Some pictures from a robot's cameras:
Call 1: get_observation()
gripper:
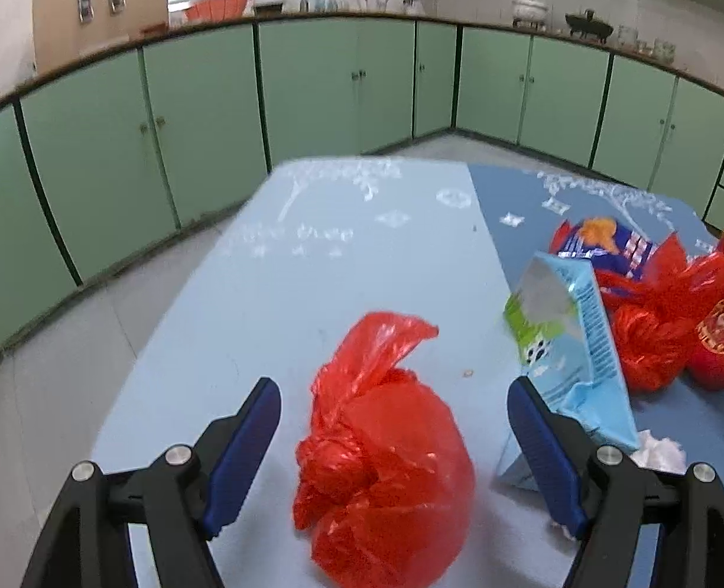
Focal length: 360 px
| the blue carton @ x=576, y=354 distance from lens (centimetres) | 13.9 |
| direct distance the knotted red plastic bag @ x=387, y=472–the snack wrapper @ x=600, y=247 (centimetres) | 21.8 |
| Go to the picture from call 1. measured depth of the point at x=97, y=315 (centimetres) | 99.5 |
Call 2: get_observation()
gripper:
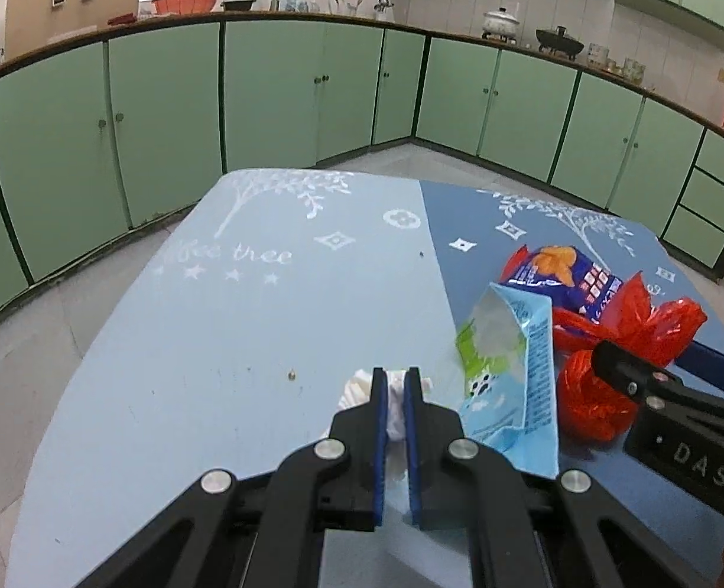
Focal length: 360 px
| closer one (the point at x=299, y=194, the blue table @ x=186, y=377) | blue table @ x=186, y=377 |
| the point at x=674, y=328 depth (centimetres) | 11.7 |
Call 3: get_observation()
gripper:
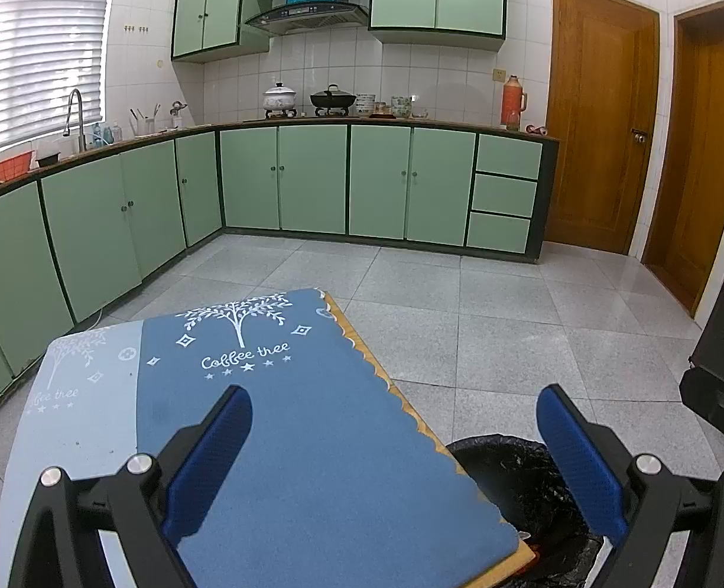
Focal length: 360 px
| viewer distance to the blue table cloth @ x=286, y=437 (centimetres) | 37.7 |
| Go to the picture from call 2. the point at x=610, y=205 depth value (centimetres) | 160.6 |
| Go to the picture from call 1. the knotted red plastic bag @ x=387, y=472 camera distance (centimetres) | 8.8 |
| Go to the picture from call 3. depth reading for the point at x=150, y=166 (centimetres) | 164.7 |
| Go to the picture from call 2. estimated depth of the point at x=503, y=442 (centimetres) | 12.5 |
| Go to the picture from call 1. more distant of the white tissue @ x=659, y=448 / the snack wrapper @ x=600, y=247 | snack wrapper |
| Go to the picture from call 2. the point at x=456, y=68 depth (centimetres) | 181.5 |
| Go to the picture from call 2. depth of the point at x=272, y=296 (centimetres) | 22.7 |
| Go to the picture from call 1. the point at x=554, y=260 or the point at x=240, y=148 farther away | point at x=240, y=148 |
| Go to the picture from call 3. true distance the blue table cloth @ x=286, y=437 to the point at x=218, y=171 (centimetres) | 236.2 |
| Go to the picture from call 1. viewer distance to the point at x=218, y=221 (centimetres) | 137.7 |
